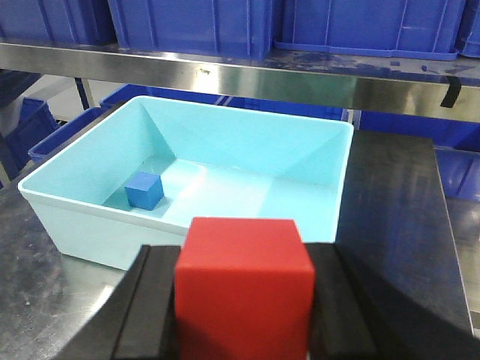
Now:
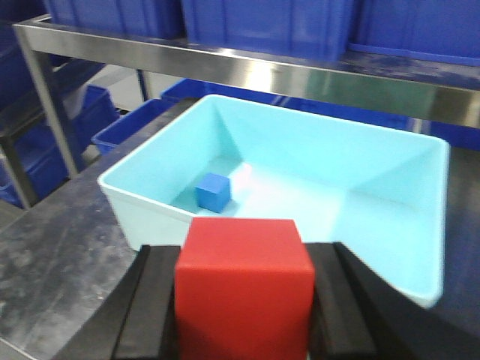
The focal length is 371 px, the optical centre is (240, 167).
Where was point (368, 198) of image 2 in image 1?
[294, 184]
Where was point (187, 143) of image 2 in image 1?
[116, 145]
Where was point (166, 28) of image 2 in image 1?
[96, 35]
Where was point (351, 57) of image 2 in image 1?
[277, 54]
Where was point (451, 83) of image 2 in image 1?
[364, 74]
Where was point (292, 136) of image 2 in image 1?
[219, 131]
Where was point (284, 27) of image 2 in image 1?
[210, 28]
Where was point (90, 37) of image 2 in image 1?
[15, 47]
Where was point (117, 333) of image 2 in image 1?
on the gripper
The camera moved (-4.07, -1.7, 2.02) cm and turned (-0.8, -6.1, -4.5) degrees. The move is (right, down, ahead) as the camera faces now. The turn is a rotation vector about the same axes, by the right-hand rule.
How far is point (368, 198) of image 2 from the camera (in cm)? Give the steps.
Match in image 1: (294, 184)
Lens distortion: small
Without the rotation = (294, 184) rotated by (0.8, 6.1, 4.5) degrees = (334, 185)
Disparity in x = 334 - 368 = -34 px
Pixels from centre = 334 - 240 = 94 px
Depth = (focal length · move right - pixels from centre · move ahead) / disparity = (371 · (-4.07) - 94 · 2.02) / (-34) = (-1509.97 - 189.88) / (-34) = -1699.85 / (-34) = 50.0 cm
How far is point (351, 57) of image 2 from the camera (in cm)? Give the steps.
Match in image 1: (277, 54)
Lens distortion: small
Without the rotation = (277, 54) rotated by (0.8, 6.1, 4.5) degrees = (327, 51)
Disparity in x = 327 - 351 = -24 px
Pixels from centre = 327 - 240 = 87 px
Depth = (focal length · move right - pixels from centre · move ahead) / disparity = (371 · (-4.07) - 87 · 2.02) / (-24) = (-1509.97 - 175.74) / (-24) = -1685.71 / (-24) = 70.2 cm
